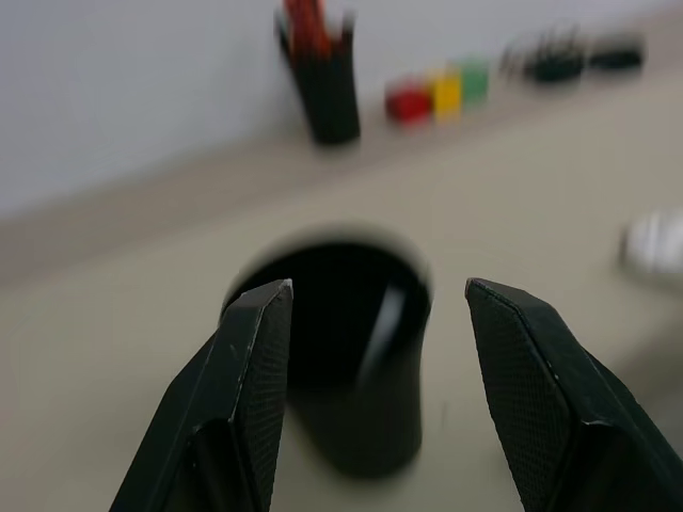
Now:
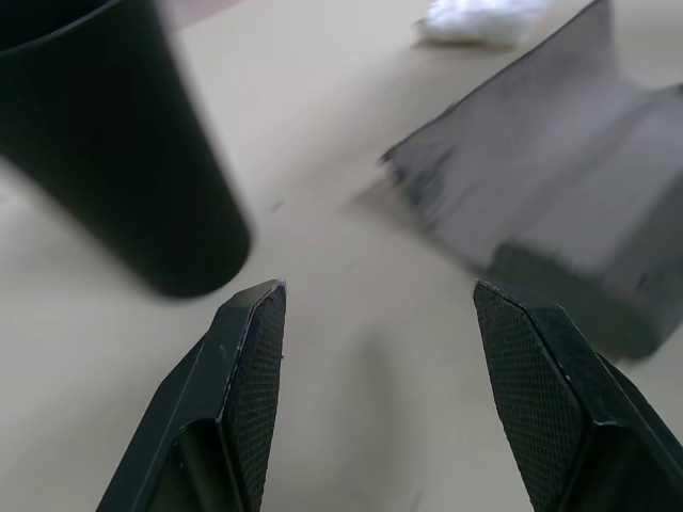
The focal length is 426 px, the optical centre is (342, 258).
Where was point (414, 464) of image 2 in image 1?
out of view
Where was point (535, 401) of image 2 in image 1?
on the gripper
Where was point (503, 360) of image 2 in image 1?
on the gripper
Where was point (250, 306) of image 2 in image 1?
on the gripper
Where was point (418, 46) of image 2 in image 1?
[613, 266]
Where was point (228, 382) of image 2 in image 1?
on the gripper
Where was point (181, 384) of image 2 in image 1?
on the gripper
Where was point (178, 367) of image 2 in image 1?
on the gripper
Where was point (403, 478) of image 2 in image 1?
out of view
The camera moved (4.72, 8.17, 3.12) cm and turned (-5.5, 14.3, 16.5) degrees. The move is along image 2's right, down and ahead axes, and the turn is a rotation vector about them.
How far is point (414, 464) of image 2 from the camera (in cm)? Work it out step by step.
In image 1: out of view, so can't triangulate
Estimated depth ≈ 11.6 cm
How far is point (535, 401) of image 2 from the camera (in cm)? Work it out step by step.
In image 1: it moves with the camera, so can't triangulate
Estimated depth ≈ 7.1 cm
